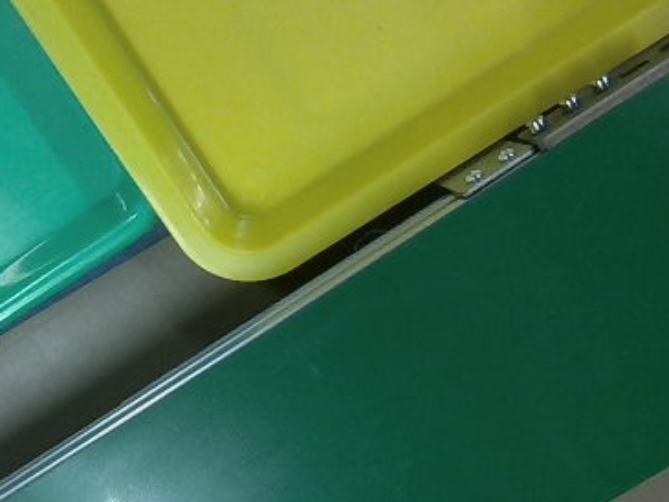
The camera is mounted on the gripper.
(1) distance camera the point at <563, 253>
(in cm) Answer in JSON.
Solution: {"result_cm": 34.6}
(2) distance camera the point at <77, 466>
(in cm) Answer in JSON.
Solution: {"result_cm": 34.3}
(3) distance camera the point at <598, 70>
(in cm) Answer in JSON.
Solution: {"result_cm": 37.1}
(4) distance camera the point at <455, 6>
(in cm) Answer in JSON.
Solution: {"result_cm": 38.5}
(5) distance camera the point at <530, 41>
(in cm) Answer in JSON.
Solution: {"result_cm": 39.2}
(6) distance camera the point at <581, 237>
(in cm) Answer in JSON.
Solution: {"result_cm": 34.5}
